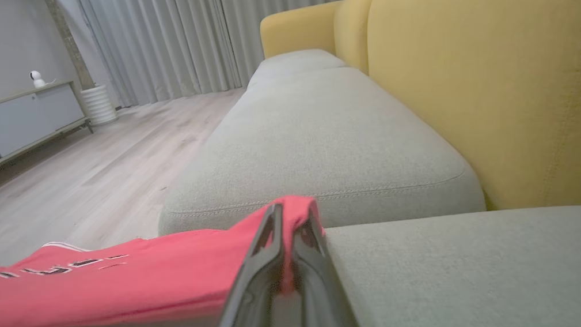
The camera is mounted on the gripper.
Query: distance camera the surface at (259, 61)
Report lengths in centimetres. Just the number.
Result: 344.4
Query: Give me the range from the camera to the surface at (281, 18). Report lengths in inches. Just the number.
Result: 100.3
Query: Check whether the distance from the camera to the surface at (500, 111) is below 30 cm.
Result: no
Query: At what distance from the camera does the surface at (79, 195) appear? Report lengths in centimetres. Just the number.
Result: 142.3
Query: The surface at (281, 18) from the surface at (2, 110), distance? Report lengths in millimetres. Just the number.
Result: 2182
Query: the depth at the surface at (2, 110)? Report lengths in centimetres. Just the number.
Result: 183.2
